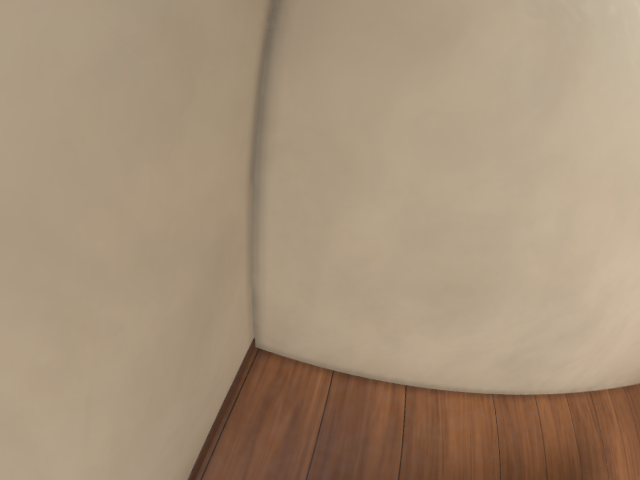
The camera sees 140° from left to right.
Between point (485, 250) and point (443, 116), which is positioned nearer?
point (443, 116)

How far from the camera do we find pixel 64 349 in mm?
139

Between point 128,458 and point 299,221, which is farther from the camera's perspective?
point 299,221

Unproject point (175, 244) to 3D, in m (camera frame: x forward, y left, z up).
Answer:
(0.308, 0.190, -0.006)

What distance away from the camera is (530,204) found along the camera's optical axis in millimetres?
401

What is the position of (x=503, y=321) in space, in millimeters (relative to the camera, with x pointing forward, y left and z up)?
(573, -507, -225)

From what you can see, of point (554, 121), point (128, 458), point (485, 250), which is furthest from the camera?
point (485, 250)

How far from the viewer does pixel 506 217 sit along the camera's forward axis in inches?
16.96

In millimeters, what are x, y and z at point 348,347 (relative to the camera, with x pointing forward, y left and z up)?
(753, -88, -330)

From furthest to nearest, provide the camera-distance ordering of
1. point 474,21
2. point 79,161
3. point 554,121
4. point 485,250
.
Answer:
1. point 485,250
2. point 554,121
3. point 474,21
4. point 79,161

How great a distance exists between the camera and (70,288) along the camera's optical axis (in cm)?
14.8

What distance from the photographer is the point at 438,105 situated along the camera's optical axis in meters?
0.362

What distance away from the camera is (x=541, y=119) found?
1.026 ft

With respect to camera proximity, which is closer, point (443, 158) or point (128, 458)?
point (128, 458)

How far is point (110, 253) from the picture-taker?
195 mm

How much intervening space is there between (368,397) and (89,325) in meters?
0.853

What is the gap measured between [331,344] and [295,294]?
22.5 centimetres

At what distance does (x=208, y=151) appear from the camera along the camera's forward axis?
1.067 ft

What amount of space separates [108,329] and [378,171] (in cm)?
46.7

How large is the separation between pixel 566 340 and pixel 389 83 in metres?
0.967

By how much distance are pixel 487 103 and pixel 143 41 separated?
48.0 cm

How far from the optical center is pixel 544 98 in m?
0.290

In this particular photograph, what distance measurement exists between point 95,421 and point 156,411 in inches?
5.85
